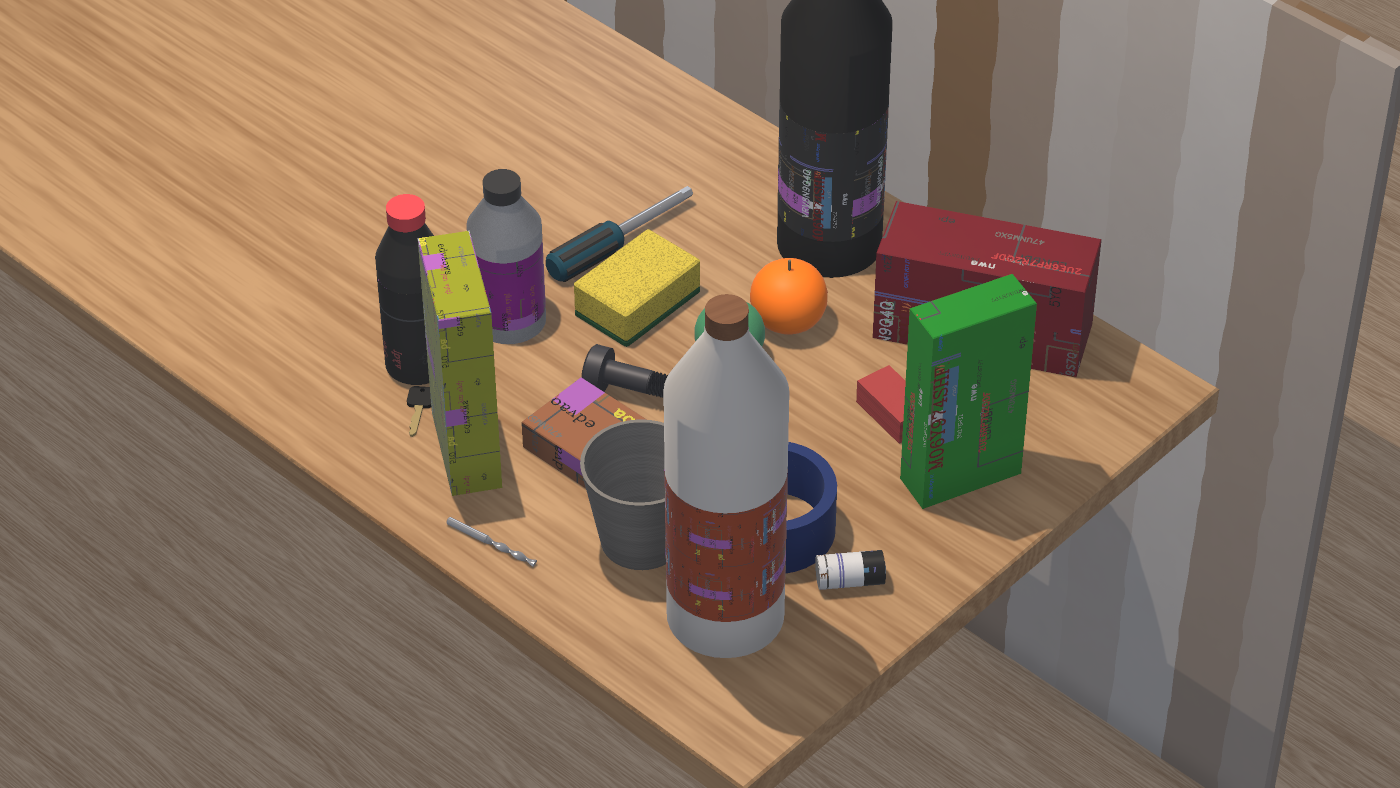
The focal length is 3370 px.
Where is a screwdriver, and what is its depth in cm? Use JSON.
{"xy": [603, 240], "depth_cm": 277.9}
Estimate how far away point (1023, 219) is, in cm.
303.1
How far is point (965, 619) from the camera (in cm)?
253.8
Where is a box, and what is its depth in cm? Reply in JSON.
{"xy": [981, 254], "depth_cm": 266.0}
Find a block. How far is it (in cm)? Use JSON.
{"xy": [884, 399], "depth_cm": 264.4}
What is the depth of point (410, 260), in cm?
260.4
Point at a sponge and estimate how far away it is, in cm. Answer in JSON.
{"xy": [637, 287], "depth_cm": 271.8}
